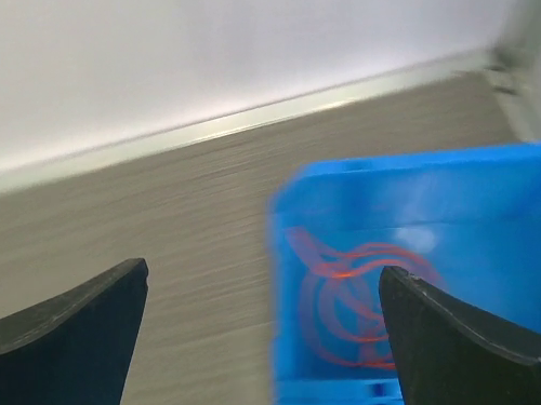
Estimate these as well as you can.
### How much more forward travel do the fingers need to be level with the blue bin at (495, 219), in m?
0.154 metres

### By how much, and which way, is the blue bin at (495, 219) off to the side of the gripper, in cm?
19.7 centimetres right

